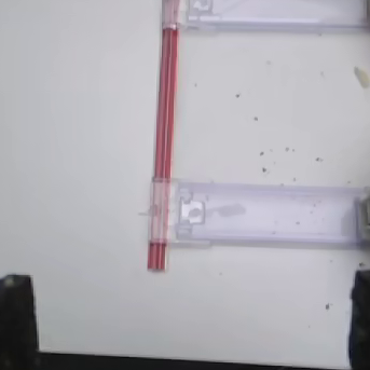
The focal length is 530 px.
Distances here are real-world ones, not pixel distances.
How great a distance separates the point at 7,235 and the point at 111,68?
0.402 ft

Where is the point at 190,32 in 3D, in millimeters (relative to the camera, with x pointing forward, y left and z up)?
(345, -4, 100)

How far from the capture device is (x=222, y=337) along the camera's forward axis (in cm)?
29.7

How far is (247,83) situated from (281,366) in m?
0.171

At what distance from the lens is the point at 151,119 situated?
1.085ft

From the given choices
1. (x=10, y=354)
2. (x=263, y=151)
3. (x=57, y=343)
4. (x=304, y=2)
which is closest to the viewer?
(x=10, y=354)

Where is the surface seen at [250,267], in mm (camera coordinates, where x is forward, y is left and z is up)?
(306, -38, -48)

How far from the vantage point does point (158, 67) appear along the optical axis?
339 millimetres

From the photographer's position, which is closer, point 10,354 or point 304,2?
point 10,354

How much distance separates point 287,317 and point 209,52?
17.1cm

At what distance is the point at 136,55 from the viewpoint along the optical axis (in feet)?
1.120

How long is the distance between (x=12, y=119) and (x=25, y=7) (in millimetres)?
78

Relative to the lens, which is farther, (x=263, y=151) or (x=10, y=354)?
(x=263, y=151)

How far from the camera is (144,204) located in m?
0.317

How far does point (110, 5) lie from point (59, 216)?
0.472 ft

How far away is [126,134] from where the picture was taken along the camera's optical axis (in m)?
0.329

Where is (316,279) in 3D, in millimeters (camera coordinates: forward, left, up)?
(303, -76, -55)

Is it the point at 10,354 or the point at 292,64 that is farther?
the point at 292,64

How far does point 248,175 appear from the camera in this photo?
32.0 cm

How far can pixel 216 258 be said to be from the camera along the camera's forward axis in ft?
1.010

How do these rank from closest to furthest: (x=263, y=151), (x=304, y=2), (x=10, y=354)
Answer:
(x=10, y=354) → (x=263, y=151) → (x=304, y=2)

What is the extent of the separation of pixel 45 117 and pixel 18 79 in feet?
0.105

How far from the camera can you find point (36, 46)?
0.345 meters
